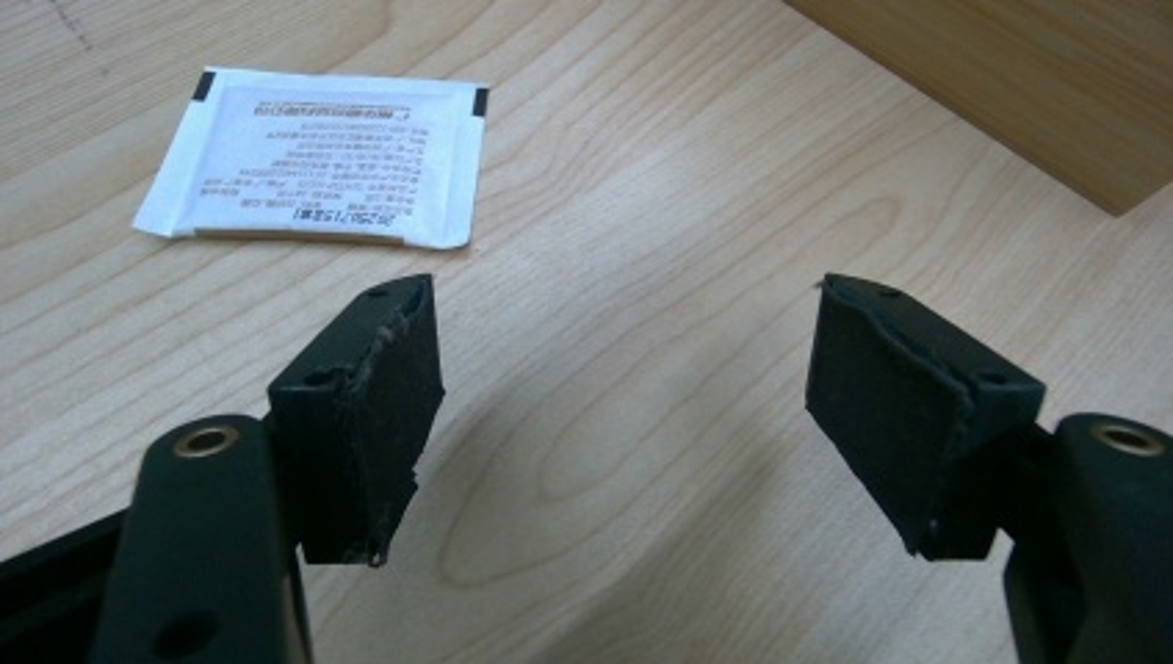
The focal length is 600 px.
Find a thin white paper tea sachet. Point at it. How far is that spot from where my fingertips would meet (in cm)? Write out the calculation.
Where the fingertips would meet: at (640, 343), depth ≈ 11.2 cm
Thin white paper tea sachet: at (308, 156), depth ≈ 13.7 cm
Ahead = object depth - fingertip depth = 13.7 - 11.2 = 2.5 cm
Right of the fingertips ≈ -7.4 cm
Down from the fingertips ≈ -4.2 cm
Straight-line distance = √(ahead² + right² + down²) = √(2.5² + (-7.4)² + (-4.2)²) = 8.9 cm
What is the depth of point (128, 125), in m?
0.139
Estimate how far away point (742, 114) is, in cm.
14.7
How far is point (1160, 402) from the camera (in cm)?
12.0
